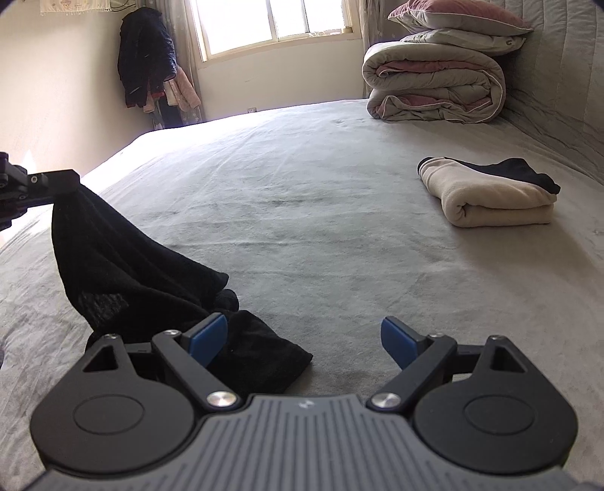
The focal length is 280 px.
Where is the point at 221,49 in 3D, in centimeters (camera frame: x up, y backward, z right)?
(188.0, -204.7, -77.5)

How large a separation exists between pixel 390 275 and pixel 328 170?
308mm

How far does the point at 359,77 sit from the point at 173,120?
1733 mm

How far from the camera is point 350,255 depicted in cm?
32.5

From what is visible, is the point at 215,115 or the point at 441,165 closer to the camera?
the point at 441,165

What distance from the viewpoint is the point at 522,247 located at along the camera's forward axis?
27.4cm

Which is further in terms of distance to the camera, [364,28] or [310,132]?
[364,28]

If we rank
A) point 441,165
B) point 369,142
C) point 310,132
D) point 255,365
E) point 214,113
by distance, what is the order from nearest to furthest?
point 255,365, point 441,165, point 369,142, point 310,132, point 214,113

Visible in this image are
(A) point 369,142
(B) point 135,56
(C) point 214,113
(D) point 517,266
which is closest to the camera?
(D) point 517,266

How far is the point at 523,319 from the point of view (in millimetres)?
201

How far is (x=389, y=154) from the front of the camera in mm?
563

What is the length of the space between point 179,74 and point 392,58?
6.813 ft

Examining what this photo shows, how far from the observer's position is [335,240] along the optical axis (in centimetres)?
35.1

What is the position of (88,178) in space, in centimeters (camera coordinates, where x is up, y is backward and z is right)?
(34.3, -101.1, -102.0)

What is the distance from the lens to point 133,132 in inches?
80.46

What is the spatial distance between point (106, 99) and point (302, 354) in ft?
8.461

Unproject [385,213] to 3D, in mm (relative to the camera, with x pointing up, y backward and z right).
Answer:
(52, -381, 114)

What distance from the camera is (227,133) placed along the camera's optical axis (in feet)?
3.300

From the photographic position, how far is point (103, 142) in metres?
1.726

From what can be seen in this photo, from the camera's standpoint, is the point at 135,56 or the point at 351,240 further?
the point at 135,56

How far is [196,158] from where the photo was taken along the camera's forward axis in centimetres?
80.1

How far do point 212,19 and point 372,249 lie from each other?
9.178 ft

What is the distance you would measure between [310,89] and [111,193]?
1.974m
